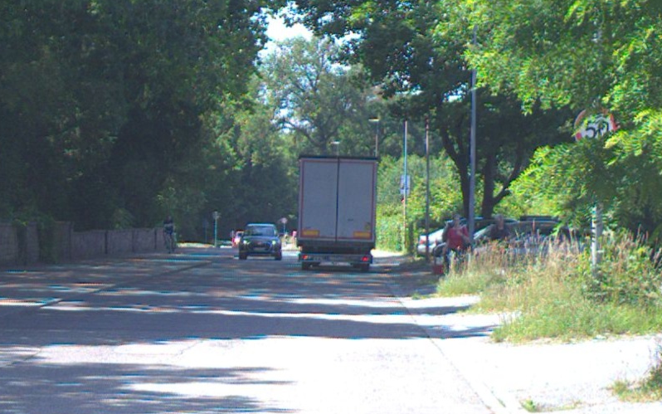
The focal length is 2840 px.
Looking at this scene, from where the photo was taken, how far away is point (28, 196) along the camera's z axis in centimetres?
7947

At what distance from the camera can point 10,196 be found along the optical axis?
7945 cm

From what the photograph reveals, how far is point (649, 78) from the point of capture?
81.3ft

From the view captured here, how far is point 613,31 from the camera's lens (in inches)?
958

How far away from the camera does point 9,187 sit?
259 feet

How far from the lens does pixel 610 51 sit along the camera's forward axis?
25.3 m
